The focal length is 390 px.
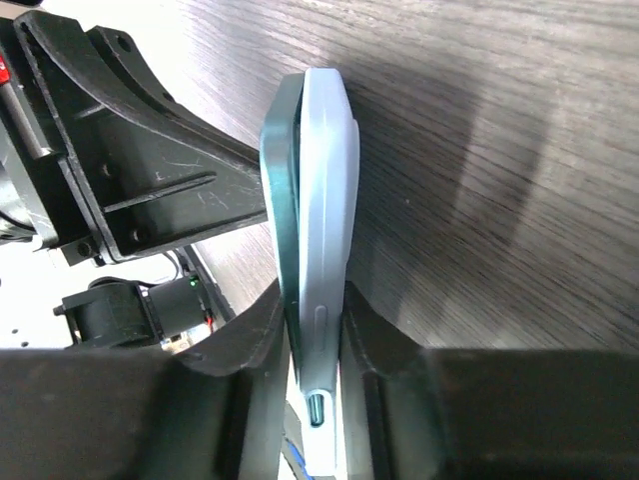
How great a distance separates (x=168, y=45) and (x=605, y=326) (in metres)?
0.35

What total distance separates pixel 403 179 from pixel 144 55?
0.38 meters

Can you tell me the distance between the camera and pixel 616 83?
7.1 centimetres

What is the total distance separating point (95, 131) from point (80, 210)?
1.34 inches

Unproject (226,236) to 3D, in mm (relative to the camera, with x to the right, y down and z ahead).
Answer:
(-83, -3, 341)

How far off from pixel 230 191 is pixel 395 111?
0.246ft

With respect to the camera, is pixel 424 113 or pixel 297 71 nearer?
pixel 424 113

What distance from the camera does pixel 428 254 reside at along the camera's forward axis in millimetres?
128

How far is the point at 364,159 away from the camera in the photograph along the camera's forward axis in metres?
0.14

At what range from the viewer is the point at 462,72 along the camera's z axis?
3.82 inches

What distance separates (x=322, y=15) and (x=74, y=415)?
0.468 feet

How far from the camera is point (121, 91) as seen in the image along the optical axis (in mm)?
155

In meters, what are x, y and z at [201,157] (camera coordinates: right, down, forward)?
(-0.048, -0.033, 0.158)

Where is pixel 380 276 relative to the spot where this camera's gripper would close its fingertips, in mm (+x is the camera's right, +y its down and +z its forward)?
(27, -3, 7)

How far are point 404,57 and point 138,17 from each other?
0.37 m

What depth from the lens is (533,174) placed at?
3.53 inches

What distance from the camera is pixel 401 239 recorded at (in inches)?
5.45

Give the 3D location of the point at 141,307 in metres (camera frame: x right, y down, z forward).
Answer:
(-0.196, 0.074, 0.424)

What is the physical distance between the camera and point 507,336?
0.363 ft

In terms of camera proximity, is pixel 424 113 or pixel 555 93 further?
pixel 424 113

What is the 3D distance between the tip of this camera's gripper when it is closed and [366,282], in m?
0.03

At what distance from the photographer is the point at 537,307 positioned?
10.0 centimetres

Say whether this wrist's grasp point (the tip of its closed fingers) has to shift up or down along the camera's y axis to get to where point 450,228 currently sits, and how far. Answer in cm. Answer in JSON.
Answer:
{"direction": "up", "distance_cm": 2.1}

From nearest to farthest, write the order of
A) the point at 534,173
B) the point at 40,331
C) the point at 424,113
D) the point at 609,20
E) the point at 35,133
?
the point at 609,20, the point at 534,173, the point at 424,113, the point at 35,133, the point at 40,331

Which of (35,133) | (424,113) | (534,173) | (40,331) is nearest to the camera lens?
(534,173)

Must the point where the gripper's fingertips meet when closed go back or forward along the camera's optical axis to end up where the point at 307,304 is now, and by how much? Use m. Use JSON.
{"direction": "back", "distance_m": 0.045}

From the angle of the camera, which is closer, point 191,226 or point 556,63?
point 556,63
